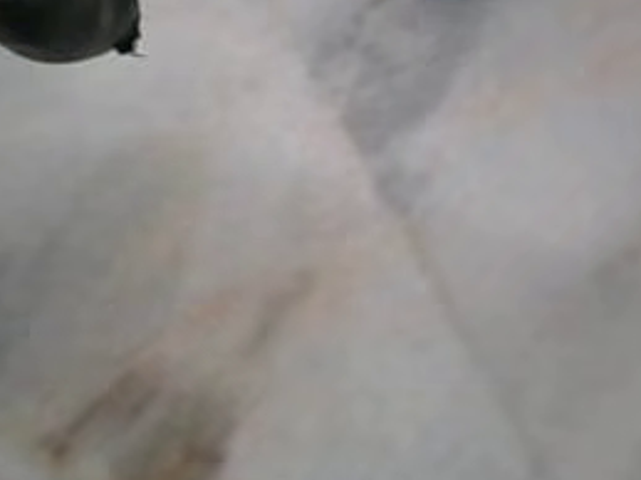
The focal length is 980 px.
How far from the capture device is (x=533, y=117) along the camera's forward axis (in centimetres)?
59.9

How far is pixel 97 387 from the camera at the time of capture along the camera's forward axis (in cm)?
65.5

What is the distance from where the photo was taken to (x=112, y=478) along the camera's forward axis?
26.20 inches

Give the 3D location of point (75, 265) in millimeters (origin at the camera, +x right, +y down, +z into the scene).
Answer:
(-150, 14, 637)

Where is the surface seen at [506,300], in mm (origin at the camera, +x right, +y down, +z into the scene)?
(118, 37, 624)

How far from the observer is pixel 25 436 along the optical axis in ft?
2.19

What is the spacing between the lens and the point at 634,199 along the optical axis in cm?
60.7

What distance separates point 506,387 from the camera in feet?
2.08

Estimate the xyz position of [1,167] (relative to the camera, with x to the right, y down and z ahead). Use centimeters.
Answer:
(-19.2, -4.6, 62.1)

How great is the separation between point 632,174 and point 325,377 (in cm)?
23.2

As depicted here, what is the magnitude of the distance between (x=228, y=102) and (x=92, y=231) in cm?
11.7

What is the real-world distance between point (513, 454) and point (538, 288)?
0.11 meters

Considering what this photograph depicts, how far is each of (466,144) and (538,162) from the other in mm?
47

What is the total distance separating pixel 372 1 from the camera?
585mm

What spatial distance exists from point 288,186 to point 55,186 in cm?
14.1

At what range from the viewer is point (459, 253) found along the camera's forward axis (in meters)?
0.62

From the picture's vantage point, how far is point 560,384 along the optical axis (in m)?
0.63

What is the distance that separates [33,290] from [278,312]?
15.3 cm
